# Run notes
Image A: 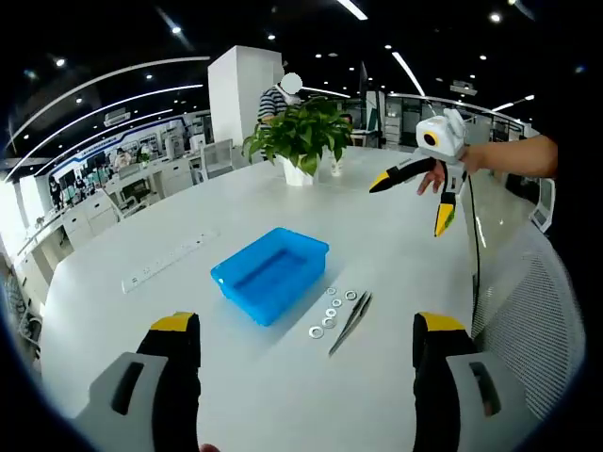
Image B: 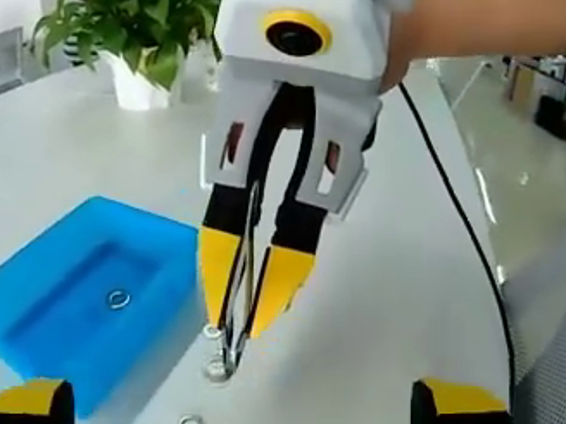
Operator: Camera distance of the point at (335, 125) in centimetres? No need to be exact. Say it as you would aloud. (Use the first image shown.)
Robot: sixty-two centimetres
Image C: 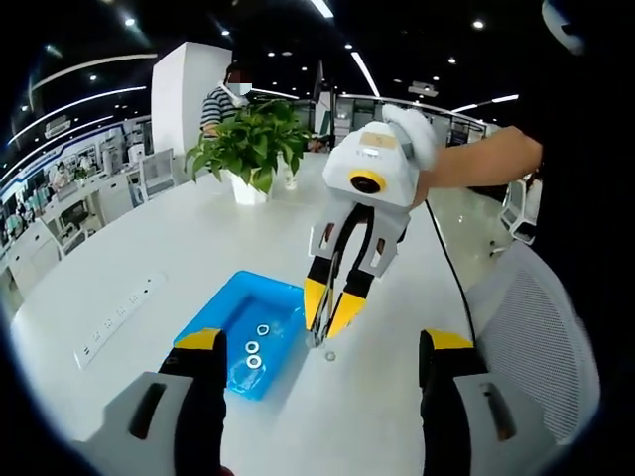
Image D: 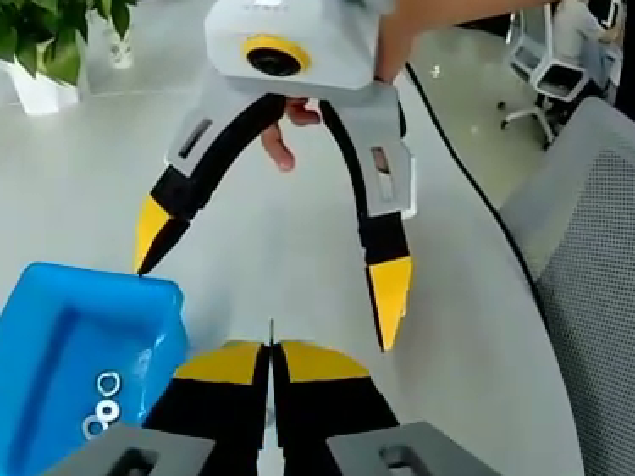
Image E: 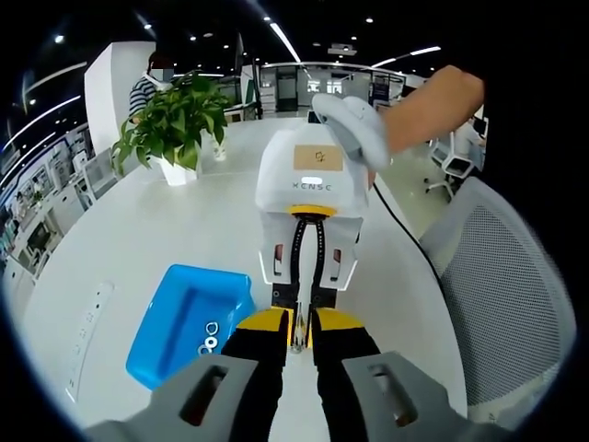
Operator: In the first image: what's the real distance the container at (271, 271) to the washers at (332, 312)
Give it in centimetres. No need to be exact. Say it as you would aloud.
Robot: fourteen centimetres
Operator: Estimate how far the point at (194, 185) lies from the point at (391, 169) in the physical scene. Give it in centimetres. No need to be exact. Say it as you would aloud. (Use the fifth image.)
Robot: two hundred sixty-eight centimetres
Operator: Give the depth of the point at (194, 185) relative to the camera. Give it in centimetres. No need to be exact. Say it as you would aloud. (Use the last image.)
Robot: fifty-two centimetres
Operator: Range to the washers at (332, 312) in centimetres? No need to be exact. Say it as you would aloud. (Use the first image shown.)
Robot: twenty-seven centimetres
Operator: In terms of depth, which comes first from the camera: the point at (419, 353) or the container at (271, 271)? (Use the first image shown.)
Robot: the point at (419, 353)
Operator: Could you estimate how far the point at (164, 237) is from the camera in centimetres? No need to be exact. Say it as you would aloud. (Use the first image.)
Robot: forty-eight centimetres
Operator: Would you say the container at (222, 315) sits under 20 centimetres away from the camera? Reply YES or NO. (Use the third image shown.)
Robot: NO
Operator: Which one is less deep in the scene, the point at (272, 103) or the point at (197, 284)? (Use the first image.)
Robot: the point at (197, 284)
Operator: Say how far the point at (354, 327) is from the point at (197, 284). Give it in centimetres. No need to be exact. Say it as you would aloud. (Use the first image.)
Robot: twenty-eight centimetres
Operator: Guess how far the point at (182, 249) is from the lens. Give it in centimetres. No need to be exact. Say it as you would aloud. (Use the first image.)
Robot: forty-three centimetres
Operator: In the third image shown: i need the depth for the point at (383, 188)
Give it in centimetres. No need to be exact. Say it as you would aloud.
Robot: fourteen centimetres
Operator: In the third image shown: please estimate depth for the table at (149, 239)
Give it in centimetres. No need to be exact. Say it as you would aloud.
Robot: forty-six centimetres
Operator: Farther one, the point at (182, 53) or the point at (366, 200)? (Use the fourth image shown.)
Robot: the point at (182, 53)
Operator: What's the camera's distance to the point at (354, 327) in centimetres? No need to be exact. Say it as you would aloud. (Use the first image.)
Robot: twenty-four centimetres
